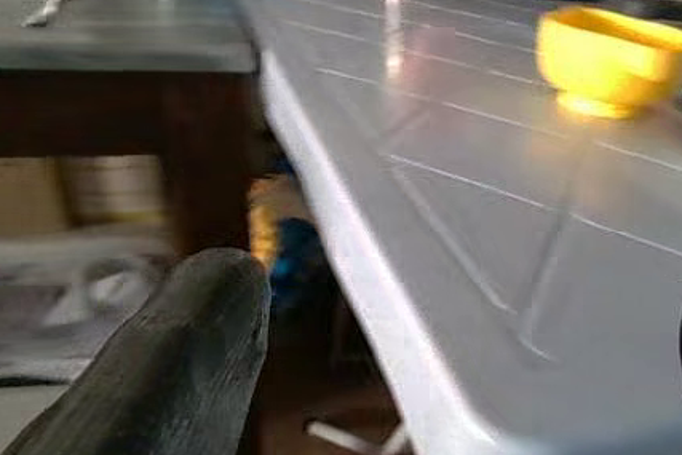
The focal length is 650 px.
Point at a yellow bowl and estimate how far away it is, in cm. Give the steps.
Location: (615, 64)
Edge pixels: (537, 48), (680, 81)
Size in the image = √((680 − 537)² + (81 − 48)²) = 147 px
Physical size ≈ 9.9 cm
Distance = focal length × physical size / size in the image = 650 × 9.9 / 147 = 43.8 cm
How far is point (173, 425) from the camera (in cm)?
6.5
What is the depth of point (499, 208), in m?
0.30
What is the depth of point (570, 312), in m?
0.23
